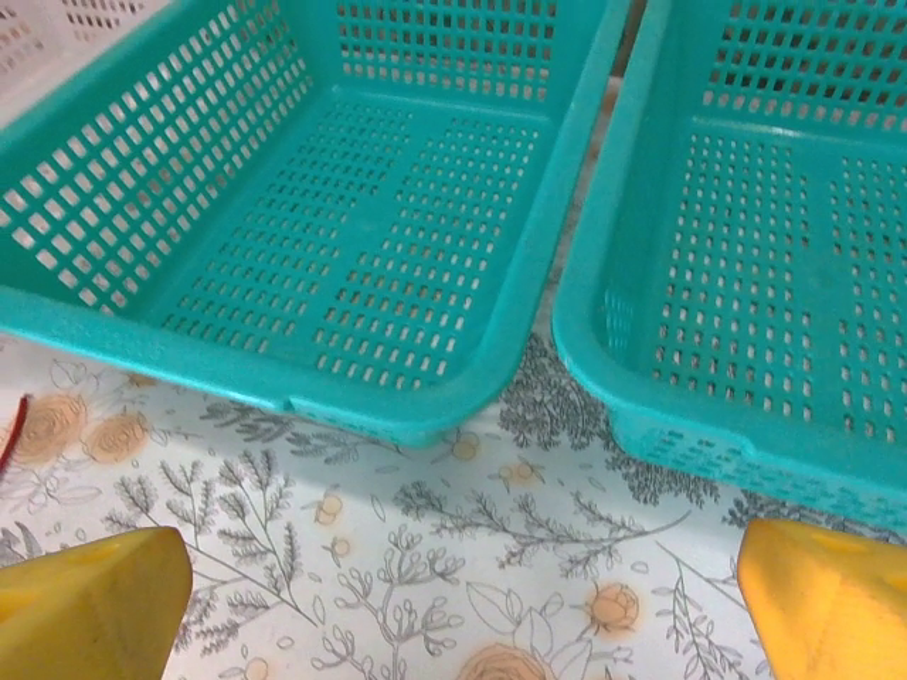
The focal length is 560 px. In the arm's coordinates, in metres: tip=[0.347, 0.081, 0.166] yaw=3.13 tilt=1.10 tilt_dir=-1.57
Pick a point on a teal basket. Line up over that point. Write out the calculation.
Teal basket: at (731, 305)
Where the gripper would land: (480, 671)
Gap right in the picture ~ 0.148 m
Gap up in the picture ~ 0.172 m
Picture right, in the arm's axes = (cos(yaw), sin(yaw)) = (cos(3.13), sin(3.13)) = (-1.000, 0.012)
Picture up, in the arm's axes = (-sin(yaw), cos(yaw)) = (-0.012, -1.000)
Move = gap right * picture right + gap up * picture up = 0.148 * (-1.000, 0.012) + 0.172 * (-0.012, -1.000) = (-0.150, -0.170) m
Goal = tip + move = (0.347, 0.081) + (-0.150, -0.170) = (0.197, -0.089) m
Distance to move = sqrt((-0.150)**2 + (-0.170)**2) = 0.227 m
Lined up before the move (within 0.02 m)? 0.227 >= 0.02, so no
